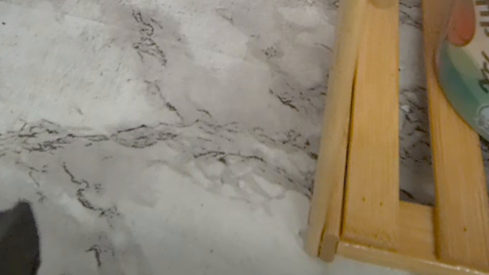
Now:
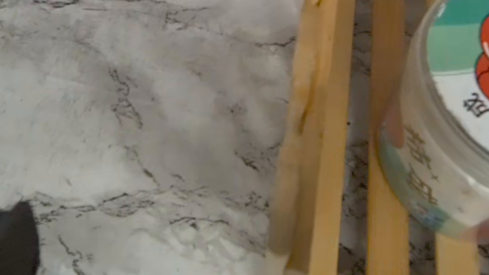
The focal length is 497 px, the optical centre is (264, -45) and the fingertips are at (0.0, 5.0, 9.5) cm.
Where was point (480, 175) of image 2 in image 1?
out of view
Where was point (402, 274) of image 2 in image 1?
[480, 202]
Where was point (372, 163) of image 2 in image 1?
[432, 92]
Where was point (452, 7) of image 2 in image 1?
out of view
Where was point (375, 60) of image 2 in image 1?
[424, 6]
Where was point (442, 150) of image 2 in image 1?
out of view
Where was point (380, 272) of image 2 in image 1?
[453, 196]
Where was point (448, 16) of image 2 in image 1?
out of view
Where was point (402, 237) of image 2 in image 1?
[476, 163]
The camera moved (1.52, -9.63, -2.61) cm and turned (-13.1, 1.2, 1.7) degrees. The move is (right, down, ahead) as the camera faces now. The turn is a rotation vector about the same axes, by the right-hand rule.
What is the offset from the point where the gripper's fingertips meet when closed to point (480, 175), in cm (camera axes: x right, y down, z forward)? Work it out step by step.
Same point in image 1: out of view, so can't triangulate
Estimated depth ≈ 17.7 cm
Right of the camera ≈ 7.7 cm
Down from the camera ≈ 7.3 cm
Offset = (right, down, depth) - fingertips = (7.7, 7.3, 17.7) - (0.0, 5.0, 9.5) = (7.7, 2.3, 8.2) cm
Between the fingers? no
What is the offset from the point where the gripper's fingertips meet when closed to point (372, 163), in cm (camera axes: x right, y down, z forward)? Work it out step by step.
Same point in image 1: (432, 92)
Lens distortion: small
Without the rotation = (432, 92) rotated by (13.1, -1.2, -1.7) degrees = (417, -30)
Disparity in y = -30 - 163 = -193 px
Pixels from centre = -30 - (-45) = 15 px
Depth = (focal length · move down - pixels from centre · move ahead) / disparity = (497 · (-9.63) - 15 · (-2.61)) / (-193) = (-4786.11 - (-39.15)) / (-193) = -4746.96 / (-193) = 24.6 cm
Right of the camera ≈ 5.4 cm
Down from the camera ≈ 9.6 cm
Offset = (right, down, depth) - fingertips = (5.4, 9.6, 24.6) - (0.0, 5.0, 9.5) = (5.4, 4.6, 15.1) cm
Between the fingers? no
